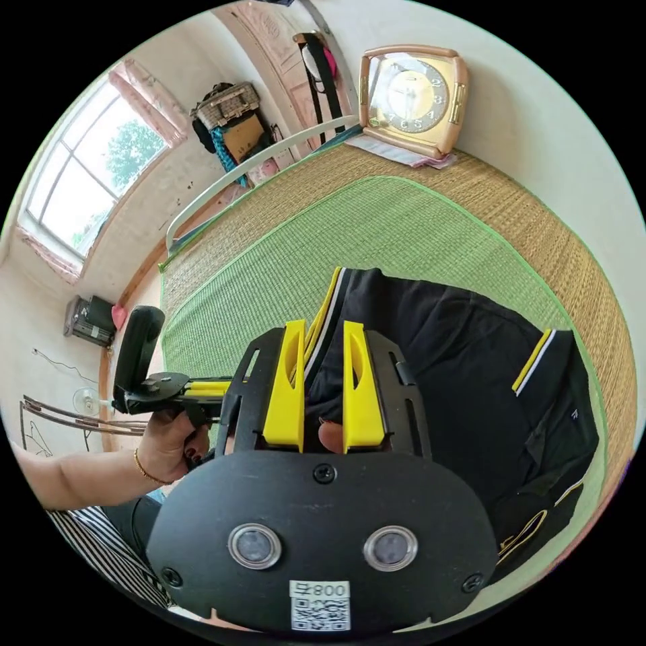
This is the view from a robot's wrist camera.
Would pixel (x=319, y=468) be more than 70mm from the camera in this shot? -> no
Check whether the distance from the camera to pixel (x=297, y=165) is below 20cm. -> no
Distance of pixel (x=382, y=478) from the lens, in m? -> It's roughly 0.043m from the lens.
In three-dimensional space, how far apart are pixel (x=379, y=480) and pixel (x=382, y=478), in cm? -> Somewhere around 0.1cm.
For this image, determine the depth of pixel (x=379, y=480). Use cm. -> About 4.3cm.
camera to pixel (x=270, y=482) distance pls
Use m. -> About 0.042m.
